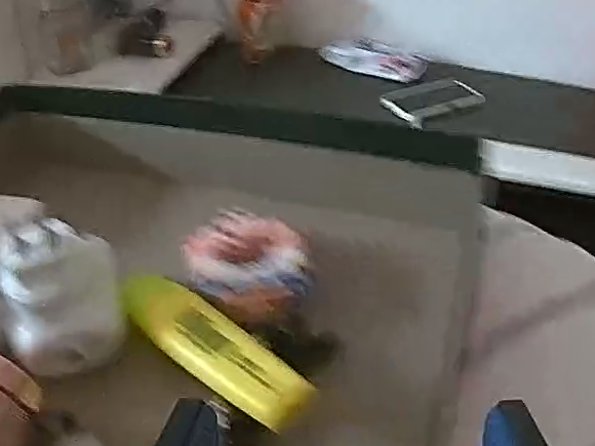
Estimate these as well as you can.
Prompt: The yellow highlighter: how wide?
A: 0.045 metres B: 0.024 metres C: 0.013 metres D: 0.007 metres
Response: B

